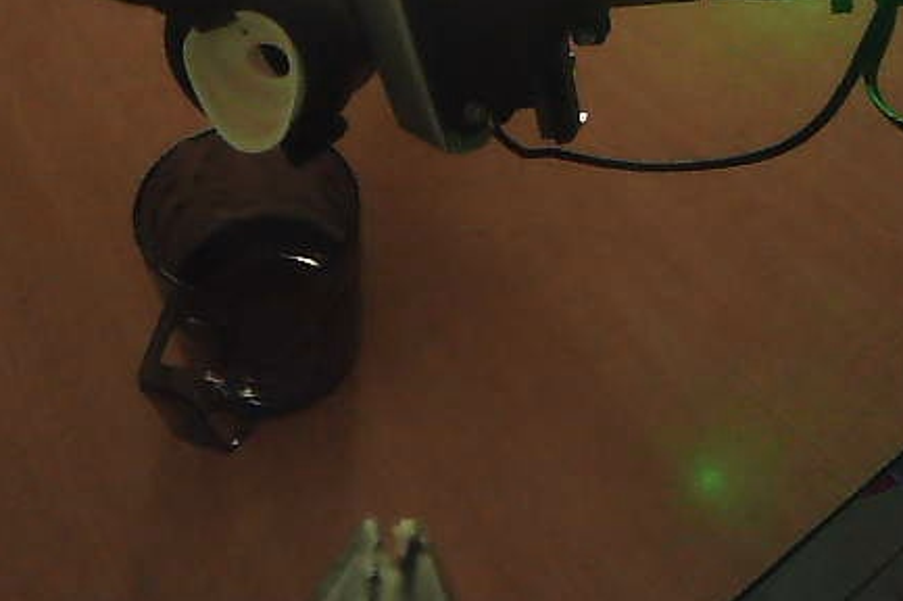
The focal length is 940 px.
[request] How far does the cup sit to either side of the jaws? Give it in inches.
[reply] Just about 3.5 in to the left.
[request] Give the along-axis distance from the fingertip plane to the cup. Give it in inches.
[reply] 10.4 in along the approach axis.
